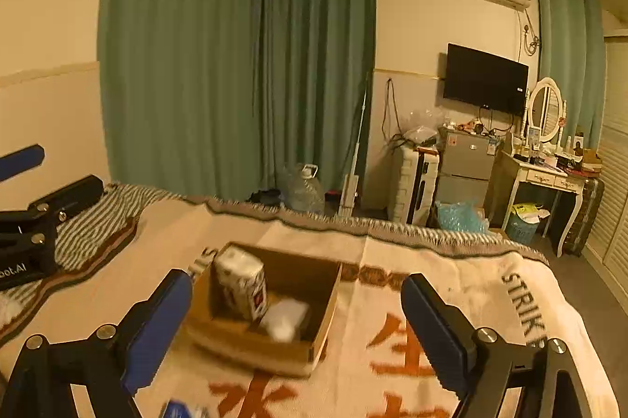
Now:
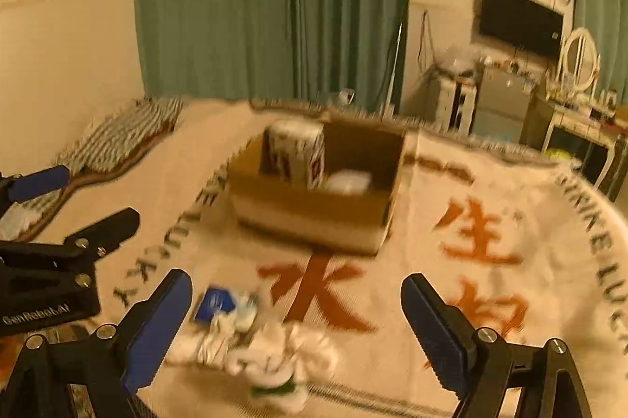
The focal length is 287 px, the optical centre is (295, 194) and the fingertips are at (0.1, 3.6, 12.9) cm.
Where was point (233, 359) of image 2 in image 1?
out of view
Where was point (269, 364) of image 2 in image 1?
out of view
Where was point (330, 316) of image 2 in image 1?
out of view
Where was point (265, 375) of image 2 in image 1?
out of view
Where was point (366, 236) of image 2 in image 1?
[297, 366]
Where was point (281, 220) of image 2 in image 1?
[226, 349]
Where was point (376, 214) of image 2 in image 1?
[303, 356]
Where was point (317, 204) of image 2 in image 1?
[254, 344]
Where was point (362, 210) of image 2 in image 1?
[290, 352]
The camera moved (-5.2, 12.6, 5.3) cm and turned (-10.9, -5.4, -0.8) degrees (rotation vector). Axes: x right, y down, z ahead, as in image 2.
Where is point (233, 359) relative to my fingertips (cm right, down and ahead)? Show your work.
Same point in image 1: out of view, so can't triangulate
Estimated depth: about 20.9 cm
Right of the camera: about -5.3 cm
Down from the camera: about 14.0 cm
Offset = (right, down, depth) - fingertips = (-5.3, 14.0, 20.9) - (0.1, 3.6, 12.9) = (-5.4, 10.4, 8.0) cm
Between the fingers? no
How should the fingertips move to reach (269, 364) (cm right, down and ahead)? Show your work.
Same point in image 1: out of view, so can't triangulate
Estimated depth: about 20.6 cm
Right of the camera: about -2.2 cm
Down from the camera: about 14.1 cm
Offset = (right, down, depth) - fingertips = (-2.2, 14.1, 20.6) - (0.1, 3.6, 12.9) = (-2.3, 10.5, 7.7) cm
Between the fingers? no
